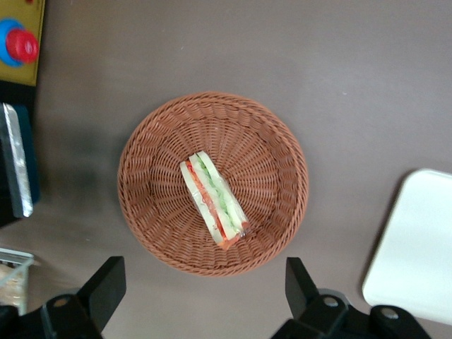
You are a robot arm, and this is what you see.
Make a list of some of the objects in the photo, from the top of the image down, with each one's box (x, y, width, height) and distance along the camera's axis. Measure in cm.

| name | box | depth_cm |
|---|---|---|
| red emergency stop button | [6, 28, 33, 36] | 36.9 |
| brown wicker basket | [118, 92, 190, 184] | 44.7 |
| wrapped sandwich | [180, 151, 69, 99] | 36.7 |
| white plastic tray | [363, 170, 89, 155] | 49.4 |

